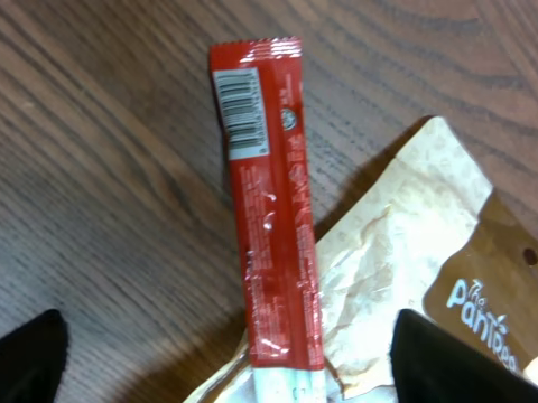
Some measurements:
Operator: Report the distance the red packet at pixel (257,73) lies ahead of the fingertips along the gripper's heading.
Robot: 2.7 inches.
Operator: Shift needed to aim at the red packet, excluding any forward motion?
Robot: Right by 0.5 inches / up by 2.2 inches.
